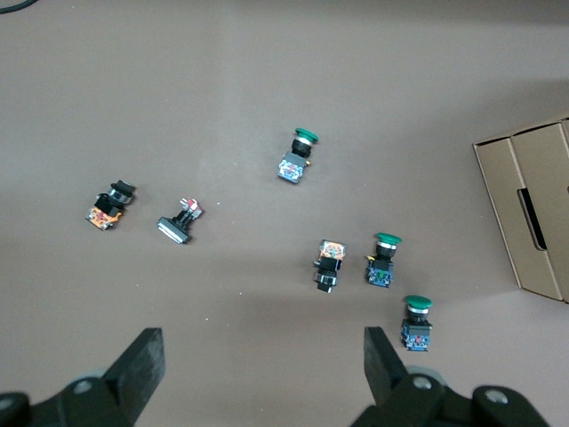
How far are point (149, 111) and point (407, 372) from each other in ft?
1.726

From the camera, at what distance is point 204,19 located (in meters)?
0.523

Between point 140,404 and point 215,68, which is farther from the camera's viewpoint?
point 215,68

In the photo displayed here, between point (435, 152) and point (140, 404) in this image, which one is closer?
point (140, 404)

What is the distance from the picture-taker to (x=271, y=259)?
1.758 feet

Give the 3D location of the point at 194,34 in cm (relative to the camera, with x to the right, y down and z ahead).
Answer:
(-14.2, -27.7, 52.4)

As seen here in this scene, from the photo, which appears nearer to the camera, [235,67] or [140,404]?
[140,404]

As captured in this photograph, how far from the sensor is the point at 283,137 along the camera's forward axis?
530mm

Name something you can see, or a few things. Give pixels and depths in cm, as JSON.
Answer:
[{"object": "cardboard box", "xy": [529, 208], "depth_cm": 45.8}]

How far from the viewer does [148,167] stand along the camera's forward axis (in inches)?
20.85

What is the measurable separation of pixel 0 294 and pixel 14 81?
331mm

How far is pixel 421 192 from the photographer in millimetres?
534

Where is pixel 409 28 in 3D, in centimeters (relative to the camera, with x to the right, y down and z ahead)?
(18.9, -28.8, 52.6)

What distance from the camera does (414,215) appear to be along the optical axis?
0.535 metres

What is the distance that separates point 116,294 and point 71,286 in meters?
0.071

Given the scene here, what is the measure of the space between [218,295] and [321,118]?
31.8 centimetres

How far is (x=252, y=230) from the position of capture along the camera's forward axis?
534mm

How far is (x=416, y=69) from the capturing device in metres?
0.528
